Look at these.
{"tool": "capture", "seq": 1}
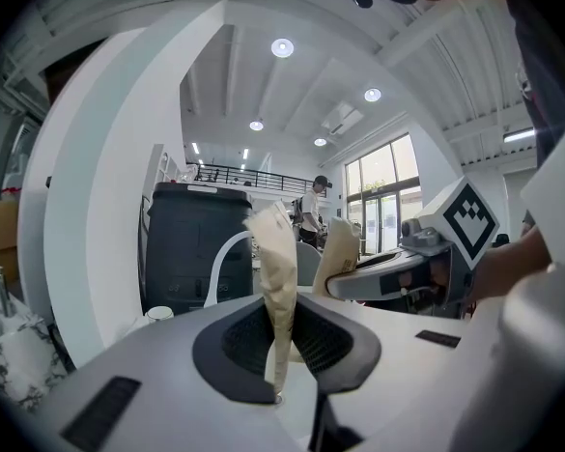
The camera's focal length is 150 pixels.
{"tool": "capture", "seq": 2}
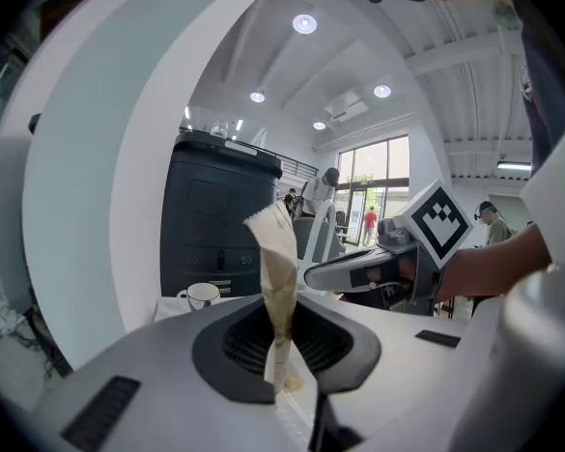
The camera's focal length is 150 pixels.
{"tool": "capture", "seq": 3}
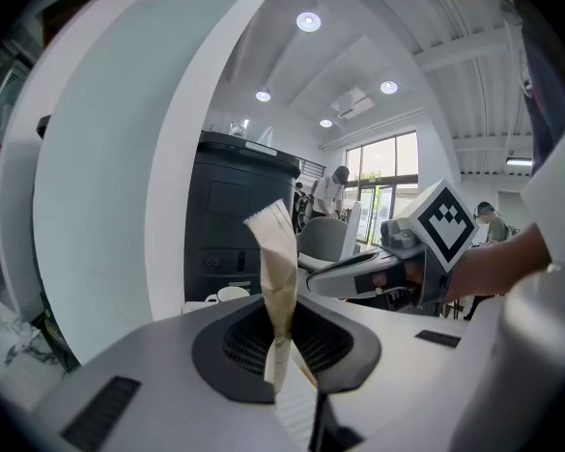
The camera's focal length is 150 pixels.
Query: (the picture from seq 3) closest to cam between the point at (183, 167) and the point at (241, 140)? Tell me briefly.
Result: the point at (183, 167)
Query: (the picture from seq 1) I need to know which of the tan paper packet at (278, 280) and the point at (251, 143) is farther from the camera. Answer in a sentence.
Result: The point at (251, 143), it's more distant.
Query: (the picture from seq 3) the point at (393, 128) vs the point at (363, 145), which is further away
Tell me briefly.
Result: The point at (363, 145), I'd say.
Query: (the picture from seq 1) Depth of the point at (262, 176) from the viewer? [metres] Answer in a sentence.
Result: I'd estimate 6.13 m.
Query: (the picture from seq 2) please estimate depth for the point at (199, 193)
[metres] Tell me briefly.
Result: Estimated at 0.50 m.
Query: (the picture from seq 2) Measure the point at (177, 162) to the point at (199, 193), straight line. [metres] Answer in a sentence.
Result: I get 0.15 m.
